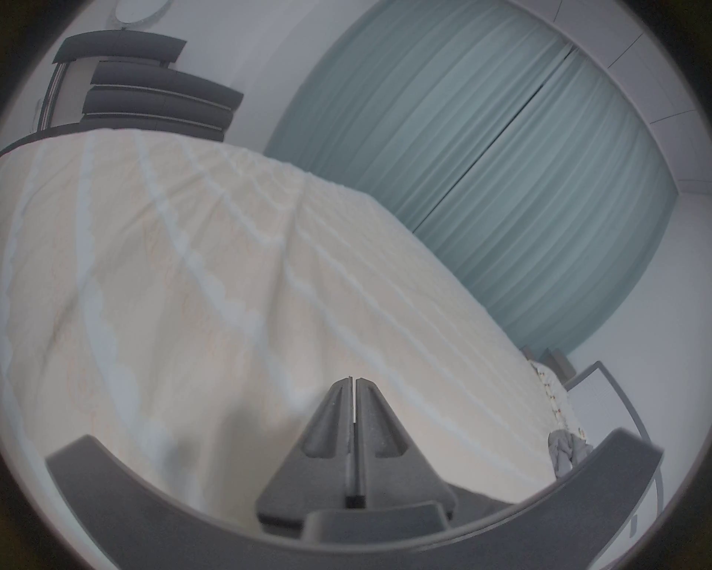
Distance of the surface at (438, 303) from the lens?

About 40.0 cm.

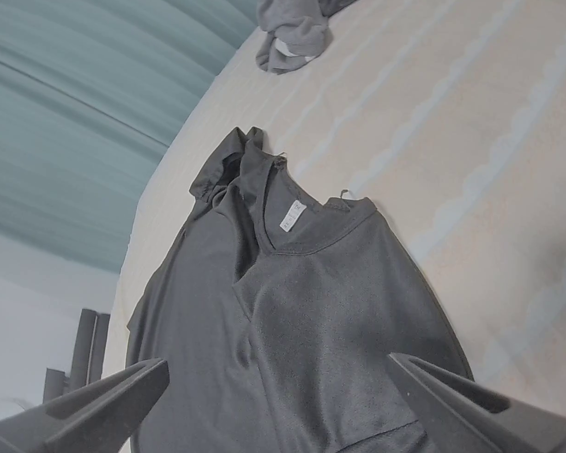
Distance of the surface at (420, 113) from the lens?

About 17.3 cm.

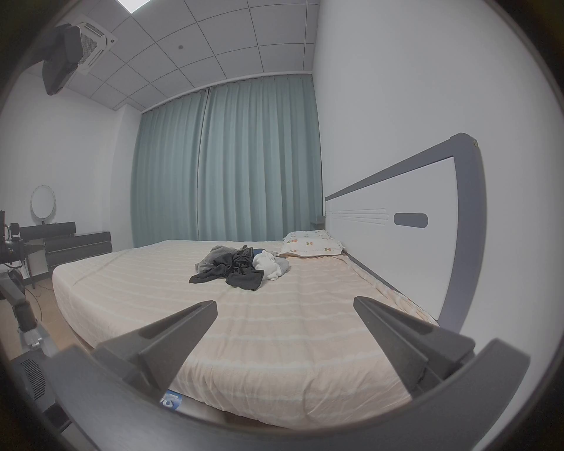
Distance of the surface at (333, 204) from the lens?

About 126.8 cm.

